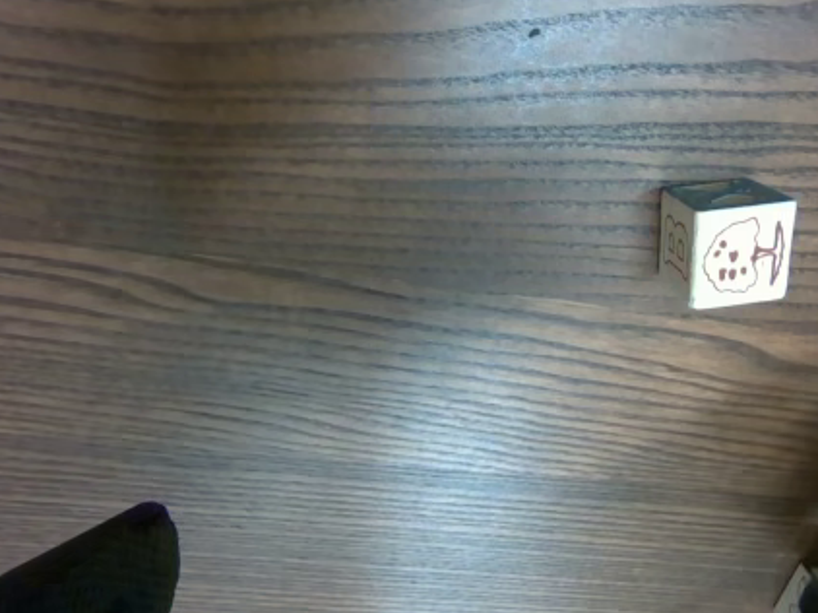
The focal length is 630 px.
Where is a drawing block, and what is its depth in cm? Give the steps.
Position in the image: (729, 218)
Endpoints: (661, 243), (789, 243)
Apparent size = 789 - 661 = 128 px
Real size ≈ 3.7 cm
Distance from the camera = focal length * real size / apparent size = 630 * 3.7 / 128 = 18.2 cm
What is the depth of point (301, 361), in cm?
21.2
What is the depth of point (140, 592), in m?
0.080
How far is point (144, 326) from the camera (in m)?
0.201
